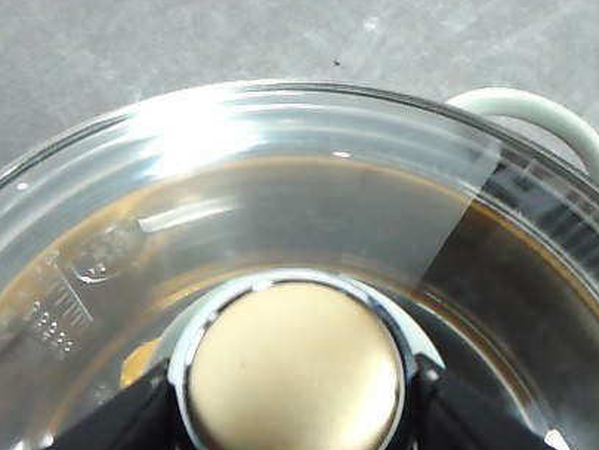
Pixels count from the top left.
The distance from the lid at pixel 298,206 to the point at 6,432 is 11.8cm.
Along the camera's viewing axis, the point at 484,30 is 44.1cm out.
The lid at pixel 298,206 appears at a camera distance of 23.5cm.
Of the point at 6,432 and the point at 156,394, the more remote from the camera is the point at 6,432.
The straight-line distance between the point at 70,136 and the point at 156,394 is 13.3cm.
